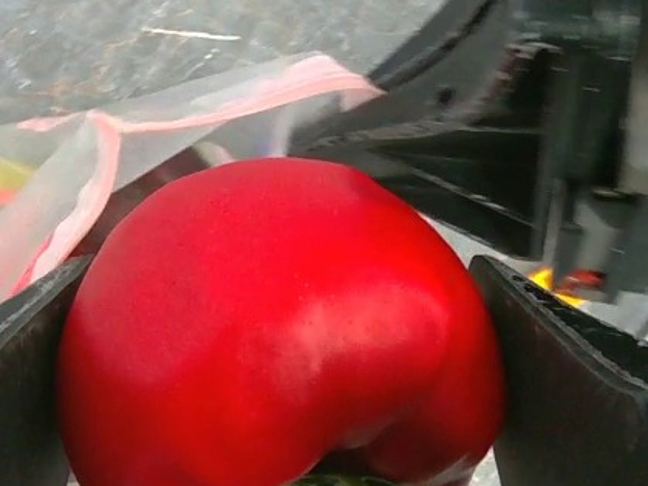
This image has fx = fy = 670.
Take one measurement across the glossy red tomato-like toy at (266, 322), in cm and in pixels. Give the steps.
True size ≈ 5.3 cm
Edges: (233, 163), (298, 475)
Apparent size = sqrt((298 - 233)^2 + (475 - 163)^2) = 319 px
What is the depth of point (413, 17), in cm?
54.8
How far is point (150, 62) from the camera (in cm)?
47.5
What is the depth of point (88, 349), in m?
0.10
